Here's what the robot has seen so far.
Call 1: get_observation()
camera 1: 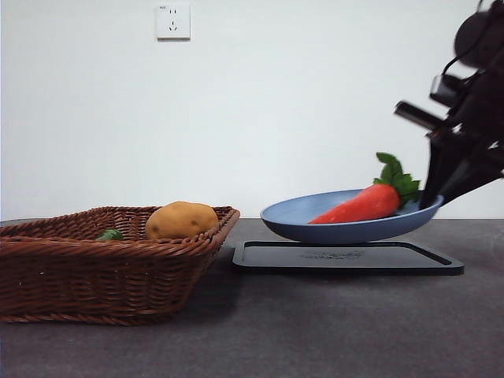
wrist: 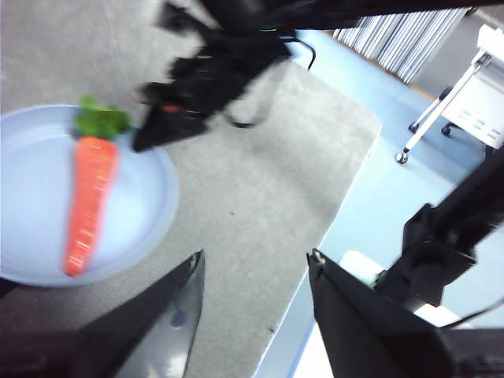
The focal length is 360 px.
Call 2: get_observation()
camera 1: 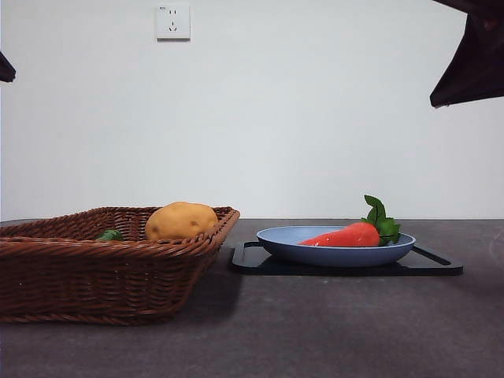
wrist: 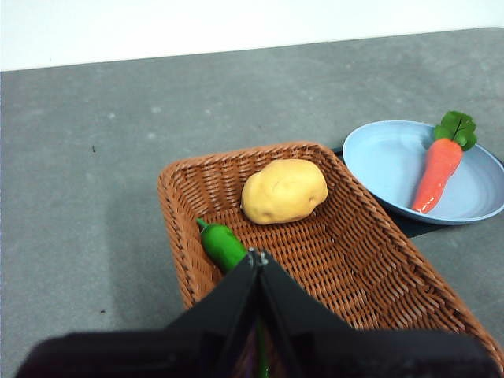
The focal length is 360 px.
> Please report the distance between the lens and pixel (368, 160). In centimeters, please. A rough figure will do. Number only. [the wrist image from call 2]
49
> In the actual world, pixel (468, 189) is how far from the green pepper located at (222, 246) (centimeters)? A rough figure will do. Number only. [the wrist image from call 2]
34
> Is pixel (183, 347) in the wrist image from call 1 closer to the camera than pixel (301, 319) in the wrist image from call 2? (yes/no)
no
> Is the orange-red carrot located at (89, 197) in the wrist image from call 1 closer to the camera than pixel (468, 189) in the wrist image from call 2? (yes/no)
yes
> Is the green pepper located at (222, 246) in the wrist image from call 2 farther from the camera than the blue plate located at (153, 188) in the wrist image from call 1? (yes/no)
no
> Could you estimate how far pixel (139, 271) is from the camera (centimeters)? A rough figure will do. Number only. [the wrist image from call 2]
35
